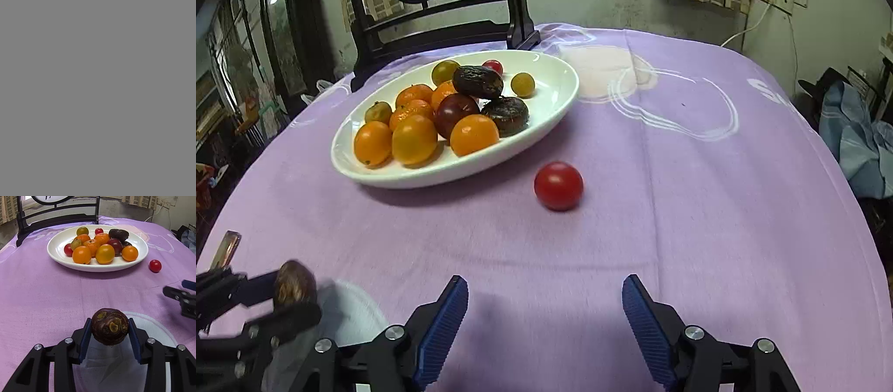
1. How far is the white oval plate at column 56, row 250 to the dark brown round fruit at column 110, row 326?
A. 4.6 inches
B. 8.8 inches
B. 8.8 inches
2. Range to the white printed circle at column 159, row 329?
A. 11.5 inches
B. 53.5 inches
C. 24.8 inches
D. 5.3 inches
D. 5.3 inches
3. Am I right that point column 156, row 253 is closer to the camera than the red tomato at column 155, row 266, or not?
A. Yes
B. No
B. No
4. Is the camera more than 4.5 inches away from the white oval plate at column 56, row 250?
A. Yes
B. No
A. Yes
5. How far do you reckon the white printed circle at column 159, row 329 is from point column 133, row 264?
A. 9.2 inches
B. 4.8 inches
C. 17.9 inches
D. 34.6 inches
B. 4.8 inches
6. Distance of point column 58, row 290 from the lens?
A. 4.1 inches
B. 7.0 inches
B. 7.0 inches
